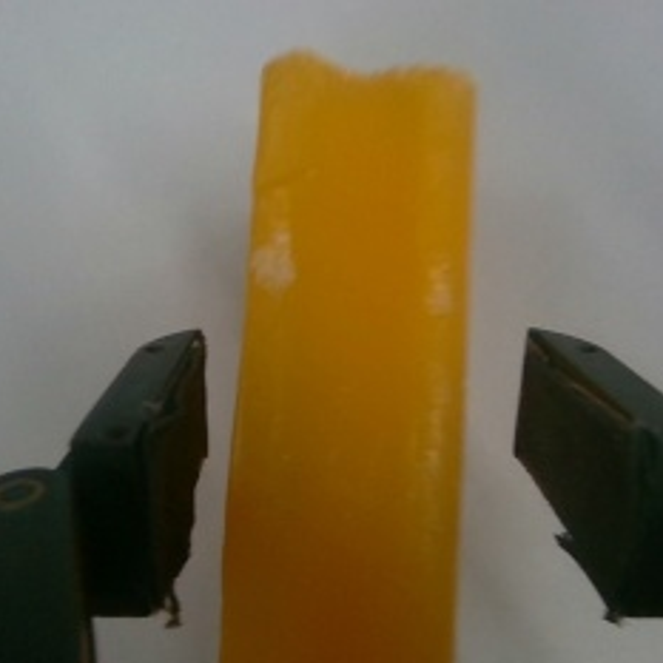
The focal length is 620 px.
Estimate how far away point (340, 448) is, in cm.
8.0
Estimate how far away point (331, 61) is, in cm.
15.0
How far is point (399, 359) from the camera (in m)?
0.08
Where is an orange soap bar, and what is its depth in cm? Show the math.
Pixel: (348, 431)
Edge pixels: (243, 367), (461, 376)
Size in the image = sqrt((461 - 243)^2 + (376 - 367)^2) = 218 px
Physical size: about 2.9 cm
Distance from the camera = focal length * physical size / size in the image = 620 * 2.9 / 218 = 8.2 cm
